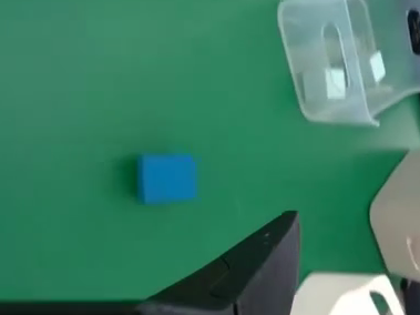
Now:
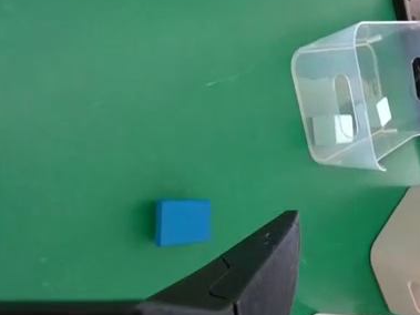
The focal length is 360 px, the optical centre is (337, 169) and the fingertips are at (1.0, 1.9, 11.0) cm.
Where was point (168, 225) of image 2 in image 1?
[152, 183]
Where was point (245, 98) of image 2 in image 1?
[228, 49]
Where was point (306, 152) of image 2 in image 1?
[296, 107]
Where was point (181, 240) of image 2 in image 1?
[166, 198]
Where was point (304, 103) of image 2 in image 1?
[292, 57]
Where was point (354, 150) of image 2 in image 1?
[346, 106]
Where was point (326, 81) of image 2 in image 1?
[315, 34]
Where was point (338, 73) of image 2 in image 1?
[328, 25]
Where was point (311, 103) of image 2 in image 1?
[300, 57]
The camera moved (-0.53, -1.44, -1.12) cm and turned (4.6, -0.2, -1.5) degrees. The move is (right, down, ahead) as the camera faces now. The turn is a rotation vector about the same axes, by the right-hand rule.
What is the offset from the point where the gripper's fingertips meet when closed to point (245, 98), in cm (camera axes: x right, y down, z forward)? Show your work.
Match in image 1: (228, 49)
Lens distortion: small
With the camera's turn undone = (228, 49) rotated by (-4.6, 0.2, 1.5) degrees = (235, 78)
Disparity in y = 78 - 98 = -20 px
Pixels from centre = 78 - 169 = -91 px
Depth = (focal length × move down - pixels from centre × move ahead) / disparity = (360 × (-1.44) - (-91) × (-1.12)) / (-20) = (-518.4 - 101.92) / (-20) = -620.32 / (-20) = 31.0 cm
Right of the camera = (x - centre x) × depth / focal length = (245 - 337) × 31.0 / 360 = -7.9 cm
Down from the camera = (y - centre y) × depth / focal length = (98 - 169) × 31.0 / 360 = -6.1 cm
From the fingertips = (right, down, depth) - fingertips = (-7.9, -6.1, 31.0) - (1.0, 1.9, 11.0) = (-8.9, -8.0, 20.0) cm
Would the fingertips close on that exact spot? no
